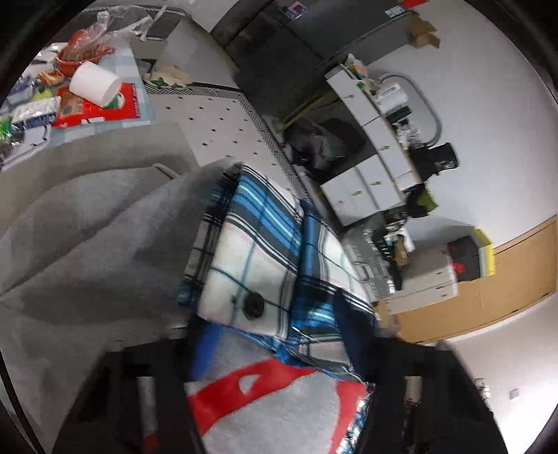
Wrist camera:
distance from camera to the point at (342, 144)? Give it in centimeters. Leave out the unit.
141.9
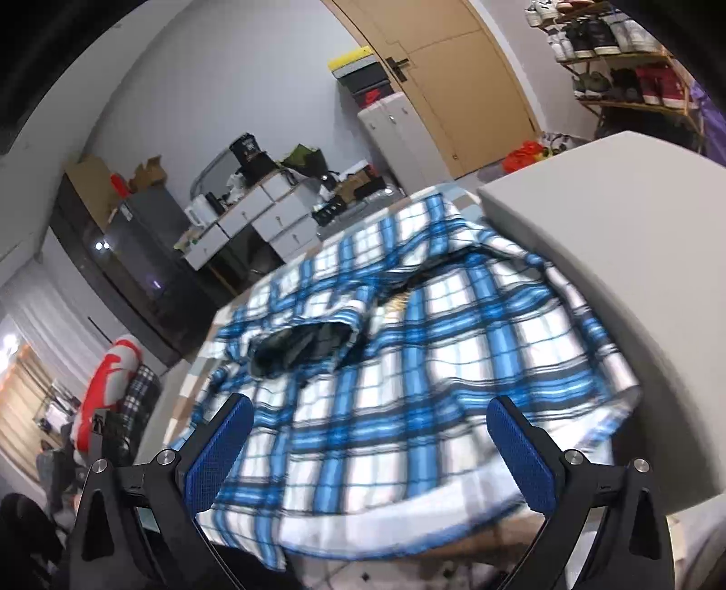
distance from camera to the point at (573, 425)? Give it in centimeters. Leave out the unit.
12.4
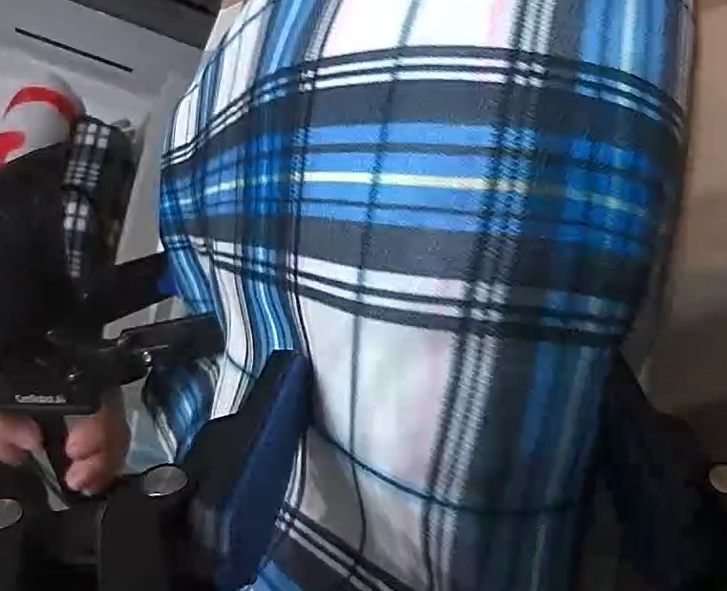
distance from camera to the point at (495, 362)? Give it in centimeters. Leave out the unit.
10.0
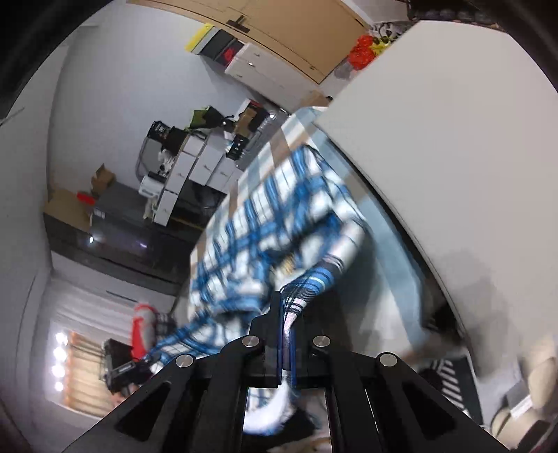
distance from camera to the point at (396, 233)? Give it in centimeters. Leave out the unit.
19.9
